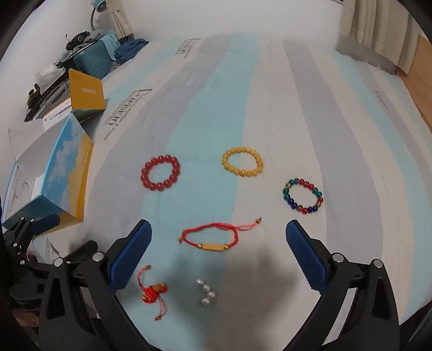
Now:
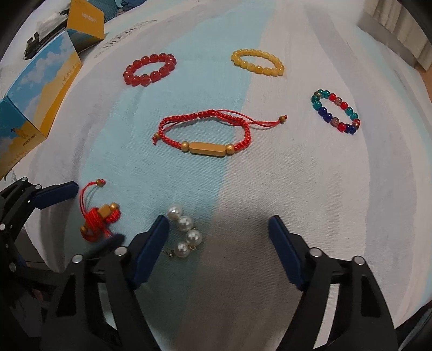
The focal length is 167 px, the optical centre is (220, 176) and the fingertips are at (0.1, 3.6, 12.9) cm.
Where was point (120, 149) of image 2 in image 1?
[156, 246]
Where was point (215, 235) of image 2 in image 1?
[223, 292]
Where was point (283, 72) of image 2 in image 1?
[262, 169]
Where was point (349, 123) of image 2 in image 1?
[312, 205]
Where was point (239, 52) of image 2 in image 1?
[227, 154]
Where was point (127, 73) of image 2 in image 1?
[144, 177]
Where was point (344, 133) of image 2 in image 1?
[307, 214]
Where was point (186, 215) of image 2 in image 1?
[207, 284]
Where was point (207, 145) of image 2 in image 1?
[213, 245]
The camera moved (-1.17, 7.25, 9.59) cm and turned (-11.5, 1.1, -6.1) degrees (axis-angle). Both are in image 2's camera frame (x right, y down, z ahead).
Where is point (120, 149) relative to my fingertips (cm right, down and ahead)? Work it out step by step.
In image 1: (156, 246)
Lens distortion: too large to triangulate
Estimated depth ~ 13.5 cm
Right of the camera ~ -9.4 cm
Down from the camera ~ -2.5 cm
Offset = (right, down, depth) - fingertips = (-9.4, -2.5, 13.5) - (0.1, 3.6, 12.9) = (-9.5, -6.1, 0.6) cm
Is that point where the fingertips would close? no
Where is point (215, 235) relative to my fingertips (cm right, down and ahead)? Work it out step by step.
In image 1: (223, 292)
Lens distortion: too large to triangulate
Estimated depth ~ 11.0 cm
Right of the camera ~ -0.3 cm
Down from the camera ~ 4.1 cm
Offset = (right, down, depth) - fingertips = (-0.3, 4.1, 11.0) - (0.1, 3.6, 12.9) = (-0.4, 0.5, -1.9) cm
Is that point where the fingertips would close? yes
